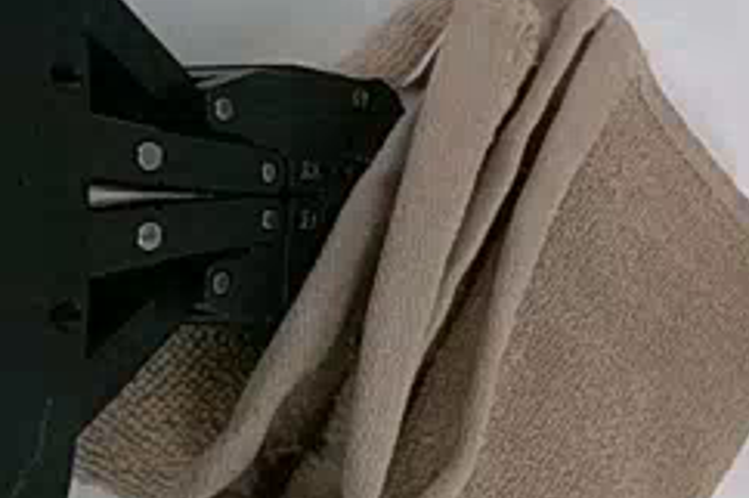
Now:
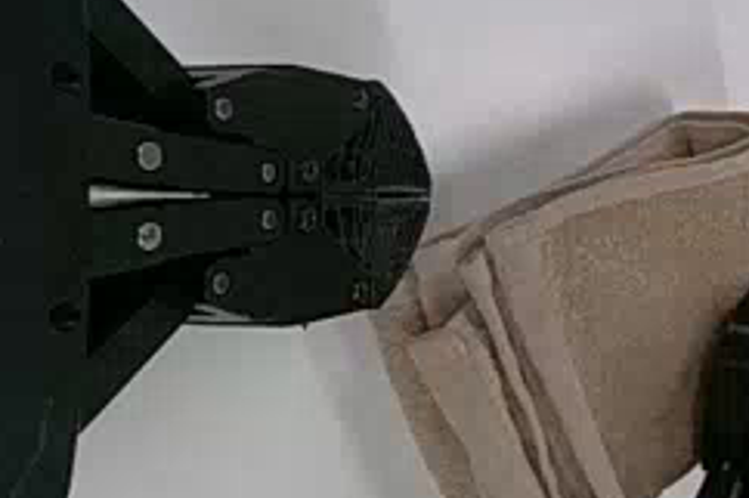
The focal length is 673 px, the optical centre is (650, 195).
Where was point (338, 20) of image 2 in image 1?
out of view
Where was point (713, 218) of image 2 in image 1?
moved
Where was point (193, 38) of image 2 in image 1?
out of view
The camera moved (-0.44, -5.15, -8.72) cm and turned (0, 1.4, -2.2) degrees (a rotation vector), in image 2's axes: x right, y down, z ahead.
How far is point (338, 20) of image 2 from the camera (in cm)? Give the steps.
Match in image 1: out of view, so can't triangulate
Depth by eye ≈ 22.3 cm
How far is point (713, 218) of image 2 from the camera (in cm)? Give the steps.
Match in image 1: it moved, so can't triangulate
Depth by eye ≈ 30.6 cm
